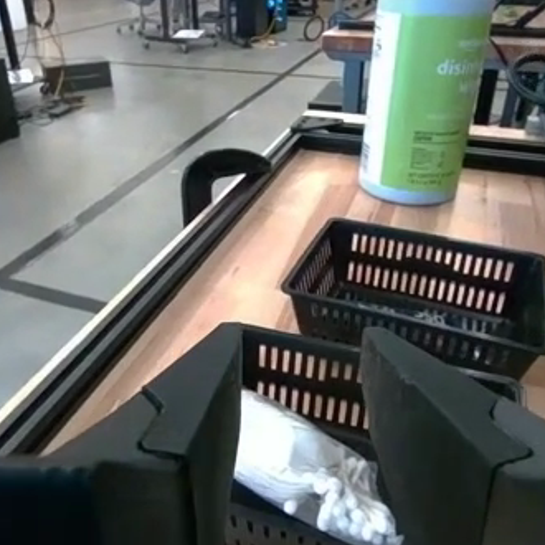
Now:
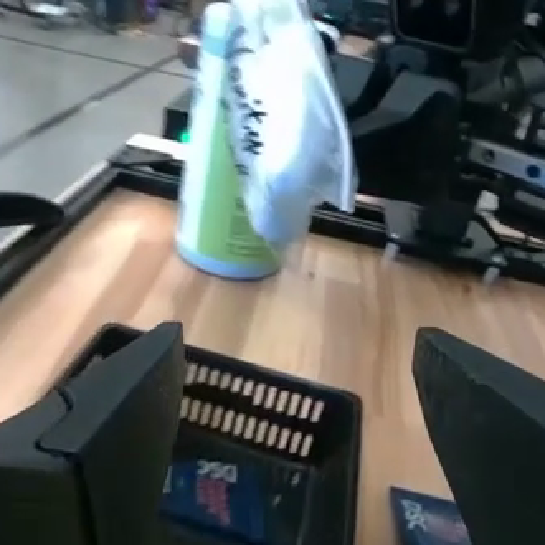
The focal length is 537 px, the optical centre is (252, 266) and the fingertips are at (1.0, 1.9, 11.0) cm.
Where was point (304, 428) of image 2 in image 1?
[497, 288]
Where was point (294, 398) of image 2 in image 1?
[488, 263]
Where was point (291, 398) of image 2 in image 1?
[485, 263]
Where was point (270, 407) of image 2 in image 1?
[467, 272]
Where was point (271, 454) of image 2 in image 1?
[470, 311]
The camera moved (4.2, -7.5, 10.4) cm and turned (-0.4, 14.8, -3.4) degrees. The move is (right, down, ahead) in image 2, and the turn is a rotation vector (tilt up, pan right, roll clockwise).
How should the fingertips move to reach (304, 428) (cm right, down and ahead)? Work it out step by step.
In image 1: (497, 288)
Lens distortion: small
Corrected for the turn = (497, 288) rotated by (0.4, -14.8, 3.4) degrees = (343, 292)
Parallax in y = 292 - 428 = -136 px
Pixels from centre = 292 - 266 = 26 px
Depth = (focal length · move down - pixels from centre · move ahead) / parallax = (537 · (-7.5) - 26 · 10.4) / (-136) = (-4027.5 - 270.4) / (-136) = -4297.9 / (-136) = 31.6 cm
Right of the camera = (x - centre x) · depth / focal length = (304 - 252) · 31.6 / 537 = 3.1 cm
Down from the camera = (y - centre y) · depth / focal length = (428 - 266) · 31.6 / 537 = 9.5 cm
From the fingertips = (right, down, depth) - fingertips = (3.1, 9.5, 31.6) - (1.0, 1.9, 11.0) = (2.1, 7.6, 20.6) cm
Between the fingers? no
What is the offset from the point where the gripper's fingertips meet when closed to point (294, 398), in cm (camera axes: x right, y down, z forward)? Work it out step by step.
In image 1: (488, 263)
Lens distortion: small
Corrected for the turn = (488, 263) rotated by (0.4, -14.8, 3.4) degrees = (336, 269)
Parallax in y = 269 - 398 = -129 px
Pixels from centre = 269 - 266 = 3 px
Depth = (focal length · move down - pixels from centre · move ahead) / parallax = (537 · (-7.5) - 3 · 10.4) / (-129) = (-4027.5 - 31.2) / (-129) = -4058.7 / (-129) = 31.5 cm
Right of the camera = (x - centre x) · depth / focal length = (294 - 252) · 31.5 / 537 = 2.5 cm
Down from the camera = (y - centre y) · depth / focal length = (398 - 266) · 31.5 / 537 = 7.7 cm
From the fingertips = (right, down, depth) - fingertips = (2.5, 7.7, 31.5) - (1.0, 1.9, 11.0) = (1.5, 5.8, 20.5) cm
Between the fingers? no
